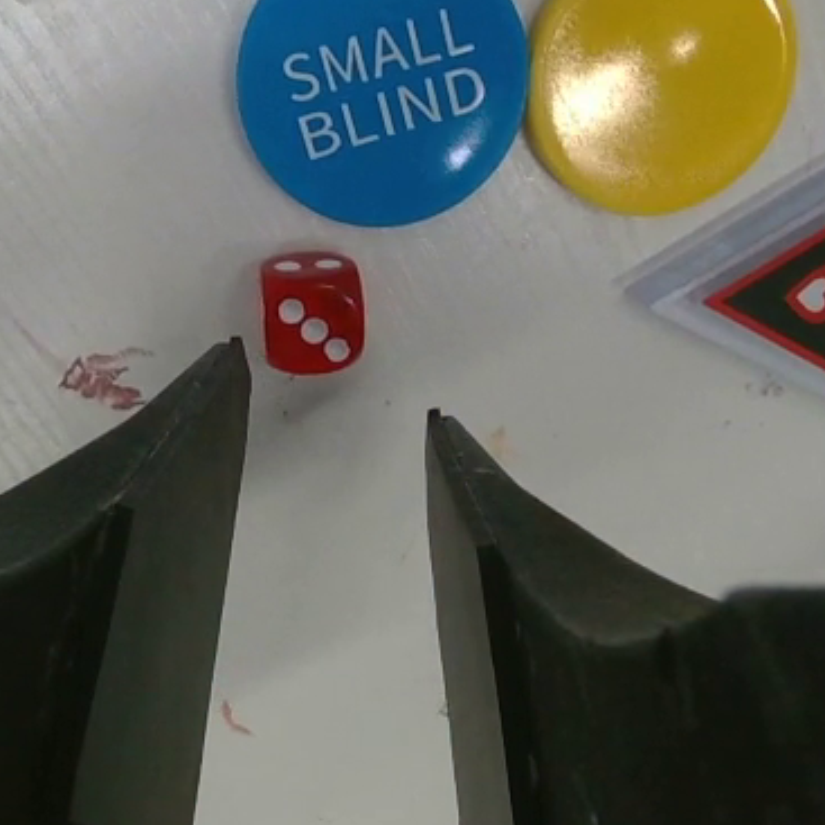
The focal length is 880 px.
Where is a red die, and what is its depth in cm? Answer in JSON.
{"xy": [313, 297], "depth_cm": 15.0}
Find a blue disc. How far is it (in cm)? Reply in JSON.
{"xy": [383, 68], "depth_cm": 14.8}
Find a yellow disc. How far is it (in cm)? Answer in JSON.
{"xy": [662, 43], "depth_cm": 15.4}
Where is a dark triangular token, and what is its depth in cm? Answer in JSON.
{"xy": [817, 279], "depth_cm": 17.1}
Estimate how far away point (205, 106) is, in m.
0.150
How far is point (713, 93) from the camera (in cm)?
15.8
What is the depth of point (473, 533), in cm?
9.2
